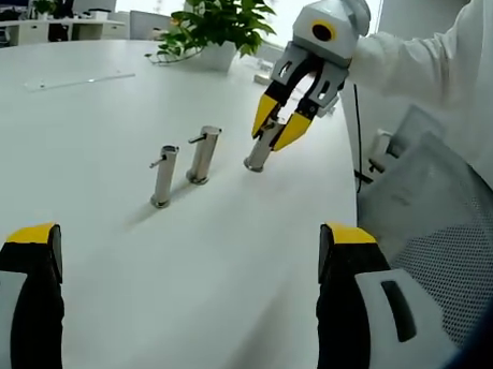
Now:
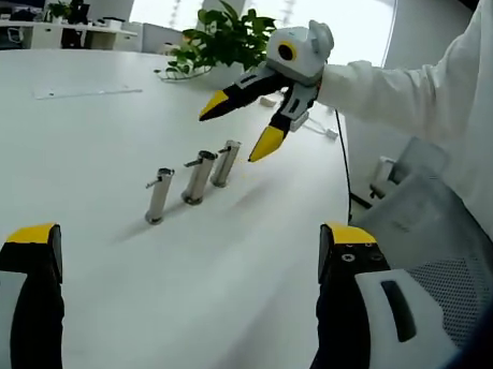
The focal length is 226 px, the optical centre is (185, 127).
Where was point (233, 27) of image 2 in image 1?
[222, 6]
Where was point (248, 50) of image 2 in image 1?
[239, 29]
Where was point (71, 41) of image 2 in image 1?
[58, 36]
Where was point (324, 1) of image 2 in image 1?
out of view
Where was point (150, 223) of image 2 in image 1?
[157, 207]
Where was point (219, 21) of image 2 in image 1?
[207, 2]
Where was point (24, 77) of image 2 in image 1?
[13, 73]
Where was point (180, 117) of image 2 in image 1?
[175, 98]
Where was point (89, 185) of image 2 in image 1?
[88, 173]
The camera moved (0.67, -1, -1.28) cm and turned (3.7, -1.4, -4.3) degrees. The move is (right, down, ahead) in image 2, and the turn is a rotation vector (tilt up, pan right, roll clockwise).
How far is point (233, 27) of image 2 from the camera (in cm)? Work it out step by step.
In image 1: (222, 6)
Lens distortion: too large to triangulate
Depth ≈ 84.9 cm
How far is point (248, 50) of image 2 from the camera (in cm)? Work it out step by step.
In image 1: (239, 29)
Lens distortion: too large to triangulate
Depth ≈ 80.9 cm
